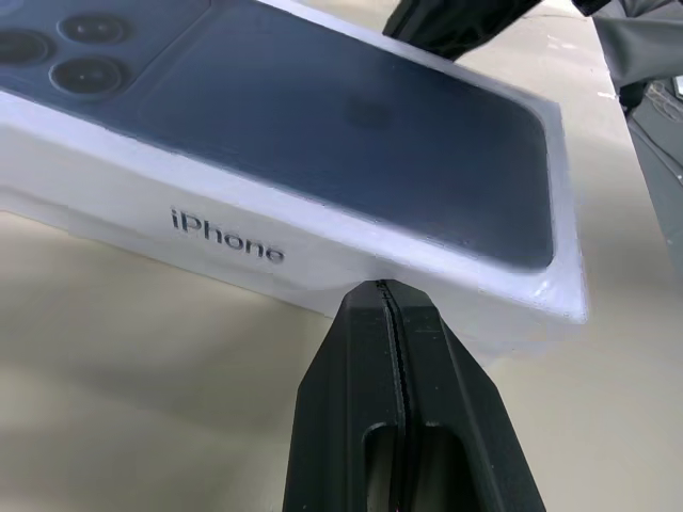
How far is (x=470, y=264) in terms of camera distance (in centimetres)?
9.1

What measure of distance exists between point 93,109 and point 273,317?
68 mm

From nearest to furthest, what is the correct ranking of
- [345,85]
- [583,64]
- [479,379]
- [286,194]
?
1. [479,379]
2. [286,194]
3. [345,85]
4. [583,64]

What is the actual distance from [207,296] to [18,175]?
5.4 cm

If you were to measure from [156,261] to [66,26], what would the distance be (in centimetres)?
6.4

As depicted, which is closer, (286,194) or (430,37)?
(286,194)

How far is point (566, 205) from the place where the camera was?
4.46 inches

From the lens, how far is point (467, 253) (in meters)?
0.093

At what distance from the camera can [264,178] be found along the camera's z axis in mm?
89

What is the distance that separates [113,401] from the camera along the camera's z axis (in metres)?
0.101

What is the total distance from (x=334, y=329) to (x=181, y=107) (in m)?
0.062

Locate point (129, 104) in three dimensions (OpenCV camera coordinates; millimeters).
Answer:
(-47, -35, 93)

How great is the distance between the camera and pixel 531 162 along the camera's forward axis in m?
0.122

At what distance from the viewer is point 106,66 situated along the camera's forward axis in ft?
0.323

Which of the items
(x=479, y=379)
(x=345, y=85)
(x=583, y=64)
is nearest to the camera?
(x=479, y=379)

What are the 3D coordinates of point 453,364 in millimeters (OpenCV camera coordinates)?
(17, 16, 64)

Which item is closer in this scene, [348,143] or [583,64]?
[348,143]

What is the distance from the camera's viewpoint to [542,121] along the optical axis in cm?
13.7

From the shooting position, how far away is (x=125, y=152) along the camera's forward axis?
8.5 centimetres

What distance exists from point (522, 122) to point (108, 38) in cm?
12.1

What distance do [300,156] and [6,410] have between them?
0.298ft

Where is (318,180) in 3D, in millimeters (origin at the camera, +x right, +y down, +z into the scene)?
(-5, -17, 93)

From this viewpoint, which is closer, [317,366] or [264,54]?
[317,366]
